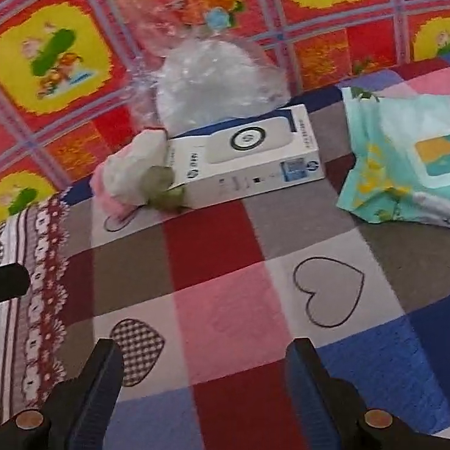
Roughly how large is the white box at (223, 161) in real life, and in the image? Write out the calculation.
Actual size ~ 12.3 cm
Edges: (174, 173), (315, 140)
Apparent size = sqrt((315 - 174)**2 + (173 - 140)**2) = 145 px
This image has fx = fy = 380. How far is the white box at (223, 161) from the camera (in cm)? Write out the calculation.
Depth = focal length * actual size / apparent size = 380 * 12.3 / 145 = 32.2 cm
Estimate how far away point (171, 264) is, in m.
0.305
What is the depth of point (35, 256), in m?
0.379
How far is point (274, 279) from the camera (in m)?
0.264
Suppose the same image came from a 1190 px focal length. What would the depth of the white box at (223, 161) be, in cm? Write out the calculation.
Depth = focal length * actual size / apparent size = 1190 * 12.3 / 145 = 100.9 cm
